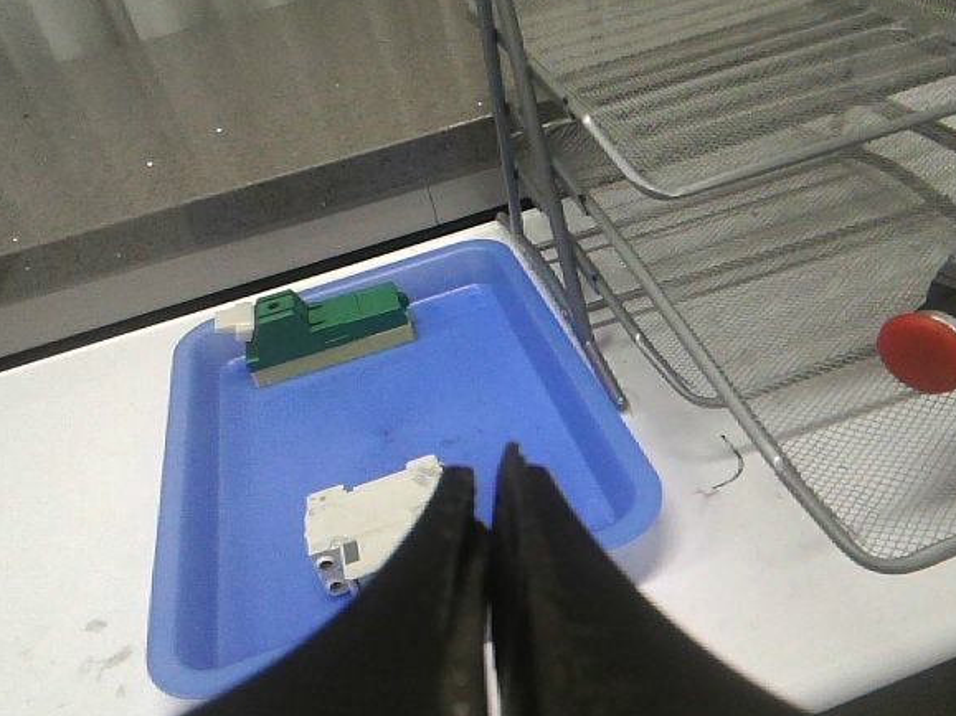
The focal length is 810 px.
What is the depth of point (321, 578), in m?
0.411
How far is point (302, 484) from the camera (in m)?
0.492
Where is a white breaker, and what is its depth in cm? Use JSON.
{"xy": [355, 525], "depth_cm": 41.0}
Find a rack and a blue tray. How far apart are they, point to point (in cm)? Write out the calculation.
Rack: at (766, 157), depth: about 39.7 cm
Blue tray: at (491, 375), depth: about 54.0 cm
Gap in the image plane: about 17.7 cm
Depth gap = 54.0 - 39.7 = 14.3 cm
Distance = sqrt(gap in the image plane^2 + depth gap^2) = sqrt(17.7^2 + 14.3^2) = 22.8 cm
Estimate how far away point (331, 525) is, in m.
0.413
